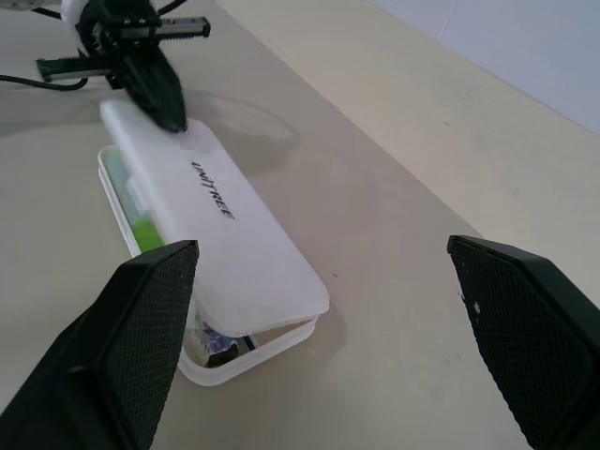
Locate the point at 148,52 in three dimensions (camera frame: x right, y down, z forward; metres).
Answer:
(-0.101, -0.119, 0.252)

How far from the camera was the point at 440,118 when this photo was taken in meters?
0.448

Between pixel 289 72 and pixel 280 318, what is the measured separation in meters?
0.358

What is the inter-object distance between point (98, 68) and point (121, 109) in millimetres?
37

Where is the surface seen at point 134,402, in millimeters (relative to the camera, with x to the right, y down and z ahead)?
(-28, 31, 63)

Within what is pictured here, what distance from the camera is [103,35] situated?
0.239 meters

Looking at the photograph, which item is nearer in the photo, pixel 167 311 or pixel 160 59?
pixel 167 311

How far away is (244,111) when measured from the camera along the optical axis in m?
0.373

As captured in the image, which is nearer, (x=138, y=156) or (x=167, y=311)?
(x=167, y=311)

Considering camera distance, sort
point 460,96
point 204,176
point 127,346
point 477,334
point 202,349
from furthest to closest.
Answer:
point 460,96
point 204,176
point 202,349
point 477,334
point 127,346

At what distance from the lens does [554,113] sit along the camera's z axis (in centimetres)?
50.1

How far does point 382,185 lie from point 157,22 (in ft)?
0.720

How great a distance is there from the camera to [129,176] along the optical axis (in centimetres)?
24.8

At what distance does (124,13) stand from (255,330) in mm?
218

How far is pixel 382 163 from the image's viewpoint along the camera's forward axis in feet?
1.190

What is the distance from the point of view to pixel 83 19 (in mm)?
240

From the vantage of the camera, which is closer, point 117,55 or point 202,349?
point 202,349

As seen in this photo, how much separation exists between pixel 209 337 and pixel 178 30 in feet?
0.698

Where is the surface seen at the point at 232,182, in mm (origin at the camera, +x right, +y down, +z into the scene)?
(-42, -28, 246)

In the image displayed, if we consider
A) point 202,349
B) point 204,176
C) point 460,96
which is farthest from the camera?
point 460,96

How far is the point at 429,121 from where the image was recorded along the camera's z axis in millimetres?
439

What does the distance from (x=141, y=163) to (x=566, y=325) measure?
217mm

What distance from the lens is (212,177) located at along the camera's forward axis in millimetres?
240
